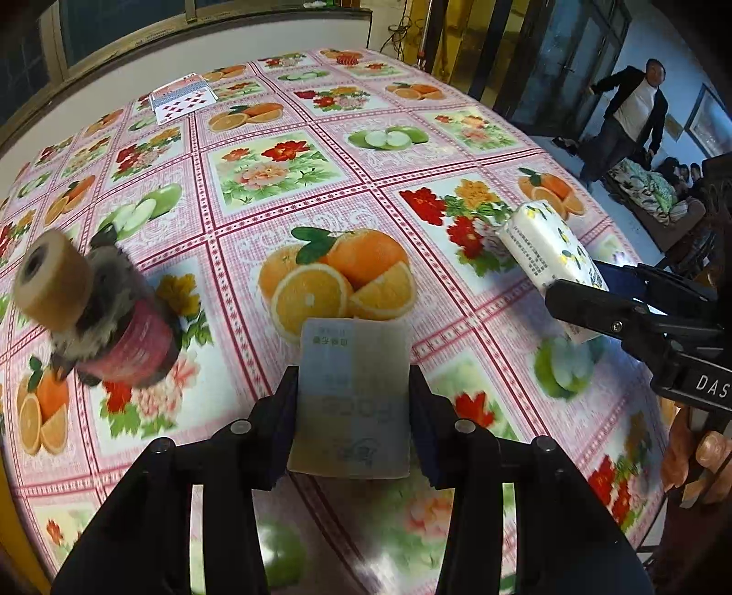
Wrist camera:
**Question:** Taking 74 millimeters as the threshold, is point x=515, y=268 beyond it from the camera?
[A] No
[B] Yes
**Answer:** [B] Yes

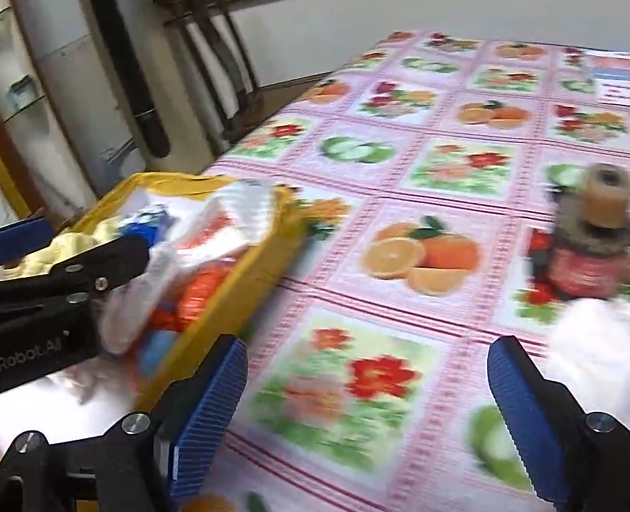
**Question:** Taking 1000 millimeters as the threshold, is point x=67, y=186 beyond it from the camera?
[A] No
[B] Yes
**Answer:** [B] Yes

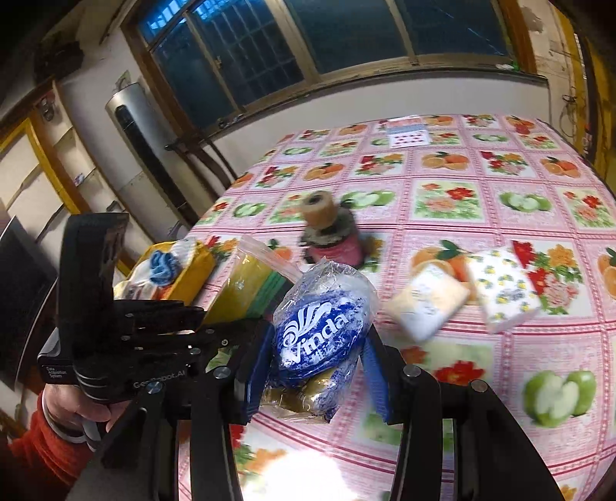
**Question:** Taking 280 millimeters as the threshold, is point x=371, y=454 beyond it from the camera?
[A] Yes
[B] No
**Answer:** [B] No

